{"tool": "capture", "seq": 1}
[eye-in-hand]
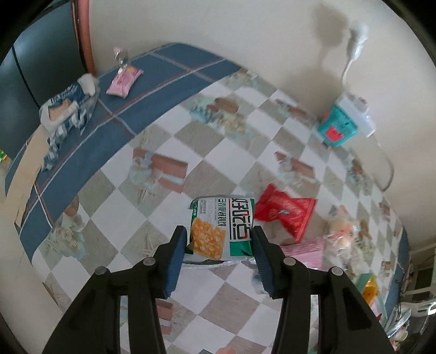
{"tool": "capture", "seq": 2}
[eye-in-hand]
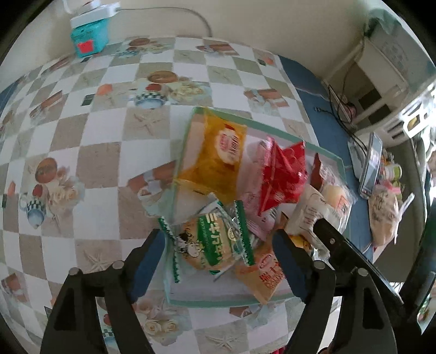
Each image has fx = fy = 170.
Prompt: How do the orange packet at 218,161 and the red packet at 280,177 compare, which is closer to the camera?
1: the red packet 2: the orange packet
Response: 1

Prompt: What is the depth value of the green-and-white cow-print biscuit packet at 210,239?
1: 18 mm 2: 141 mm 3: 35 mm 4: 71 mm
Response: 2

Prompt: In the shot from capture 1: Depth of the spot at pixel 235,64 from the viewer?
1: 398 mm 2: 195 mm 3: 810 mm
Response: 1

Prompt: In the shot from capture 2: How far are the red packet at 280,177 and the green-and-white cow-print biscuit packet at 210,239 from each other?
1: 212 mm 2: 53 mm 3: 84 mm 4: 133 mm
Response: 3

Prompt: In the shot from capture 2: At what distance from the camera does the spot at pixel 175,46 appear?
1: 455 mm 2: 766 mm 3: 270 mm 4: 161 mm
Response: 3

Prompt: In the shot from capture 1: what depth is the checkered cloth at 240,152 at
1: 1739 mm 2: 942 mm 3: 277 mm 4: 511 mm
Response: 3

